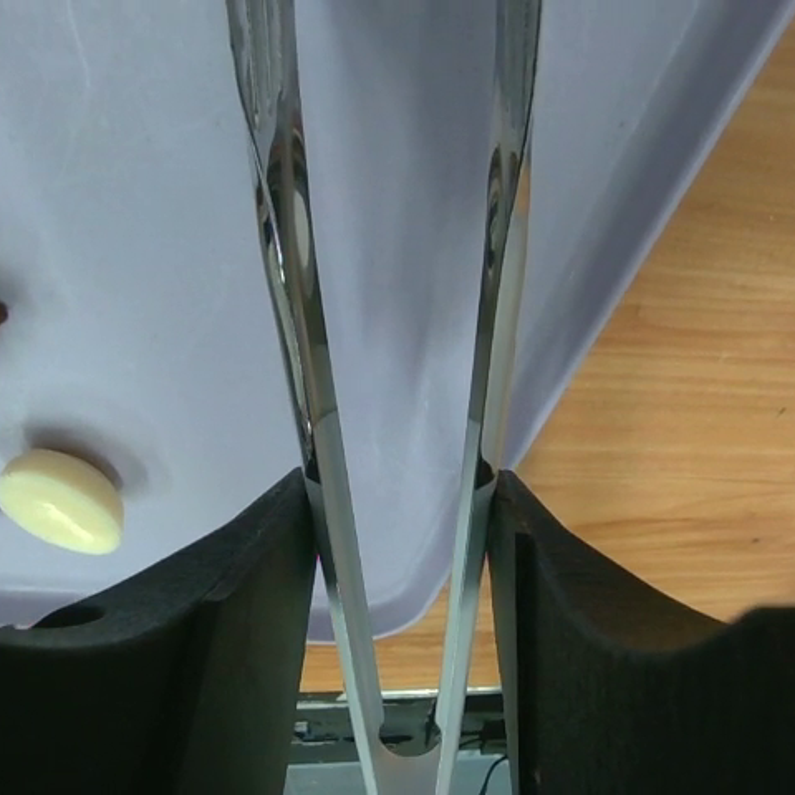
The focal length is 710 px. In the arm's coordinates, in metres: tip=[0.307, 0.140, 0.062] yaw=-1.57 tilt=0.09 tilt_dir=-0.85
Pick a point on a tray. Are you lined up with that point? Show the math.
Tray: pixel (118, 166)
Where the gripper would land: (397, 354)
Error right in the picture ≈ -0.051 m
Error up in the picture ≈ 0.054 m
Picture right, in the arm's axes = (cos(yaw), sin(yaw)) = (cos(-1.57), sin(-1.57)) = (0.001, -1.000)
Picture up, in the arm's axes = (-sin(yaw), cos(yaw)) = (1.000, 0.001)
Move = error right × picture right + error up × picture up = -0.051 × (0.001, -1.000) + 0.054 × (1.000, 0.001) = (0.054, 0.051) m
Goal = tip + move = (0.307, 0.140) + (0.054, 0.051) = (0.361, 0.191) m
Length of the move = √(0.054² + 0.051²) = 0.074 m
Lined up (within 0.02 m)? 0.074 ≥ 0.02, so no
